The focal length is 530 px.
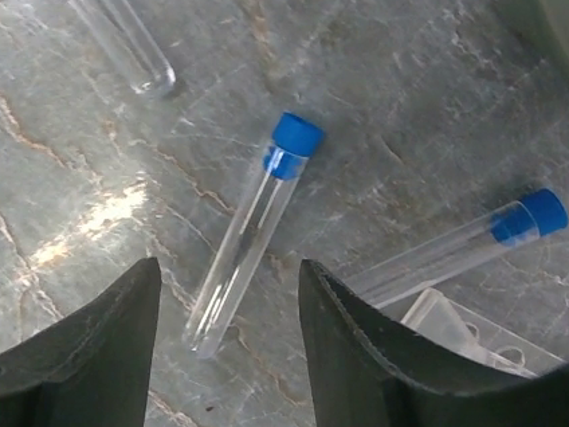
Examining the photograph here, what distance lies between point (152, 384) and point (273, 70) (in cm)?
11.6

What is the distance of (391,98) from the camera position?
155 millimetres

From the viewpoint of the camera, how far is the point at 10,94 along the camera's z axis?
0.145 metres

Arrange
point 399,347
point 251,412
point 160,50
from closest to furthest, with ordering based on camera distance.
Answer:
point 399,347
point 160,50
point 251,412

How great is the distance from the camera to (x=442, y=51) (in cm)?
15.2

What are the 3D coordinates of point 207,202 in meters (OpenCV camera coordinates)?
(-0.024, -0.004, 0.162)

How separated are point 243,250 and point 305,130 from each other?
1.77 inches

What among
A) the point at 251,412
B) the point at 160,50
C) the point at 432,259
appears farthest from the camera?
the point at 251,412

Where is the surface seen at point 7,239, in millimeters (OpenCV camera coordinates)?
(-89, 9, 161)

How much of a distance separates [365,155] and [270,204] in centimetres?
3.2

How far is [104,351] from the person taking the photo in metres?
0.082

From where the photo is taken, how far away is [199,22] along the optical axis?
0.470ft

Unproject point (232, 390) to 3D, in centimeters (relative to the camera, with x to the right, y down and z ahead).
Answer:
(-1.9, 6.3, 18.7)

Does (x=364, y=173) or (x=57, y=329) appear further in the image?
(x=364, y=173)

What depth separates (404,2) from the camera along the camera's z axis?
0.146 meters

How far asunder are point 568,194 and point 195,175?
0.116 metres

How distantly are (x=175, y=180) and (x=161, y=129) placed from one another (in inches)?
0.64

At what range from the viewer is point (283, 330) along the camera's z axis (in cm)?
18.0

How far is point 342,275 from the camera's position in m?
0.174

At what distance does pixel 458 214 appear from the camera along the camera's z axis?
17.0cm

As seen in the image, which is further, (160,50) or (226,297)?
(226,297)

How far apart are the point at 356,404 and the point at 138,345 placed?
0.051m

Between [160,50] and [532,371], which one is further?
[532,371]
